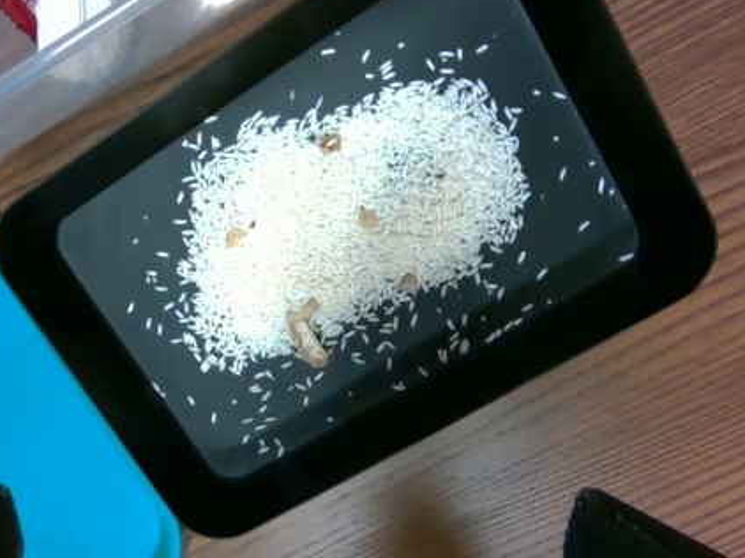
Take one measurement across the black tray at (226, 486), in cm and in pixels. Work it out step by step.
Actual size ≈ 27.8 cm
Opposite edges: (75, 374), (636, 70)
Apparent size = √((636 - 75)² + (374 - 70)²) = 638 px
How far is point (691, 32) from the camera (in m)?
0.26
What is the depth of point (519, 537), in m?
0.32
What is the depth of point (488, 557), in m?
0.32
